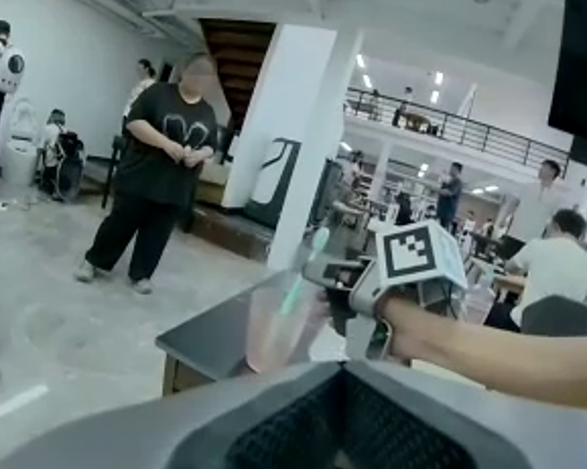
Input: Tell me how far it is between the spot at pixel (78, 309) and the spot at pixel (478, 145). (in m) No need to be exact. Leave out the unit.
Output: 3.99
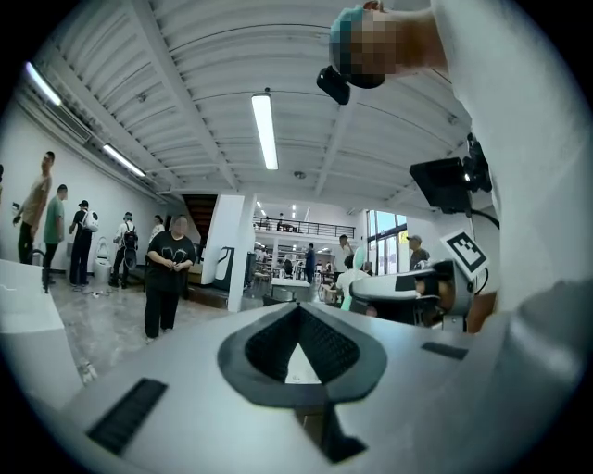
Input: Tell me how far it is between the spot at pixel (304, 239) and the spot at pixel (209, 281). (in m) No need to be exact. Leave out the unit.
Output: 2.49
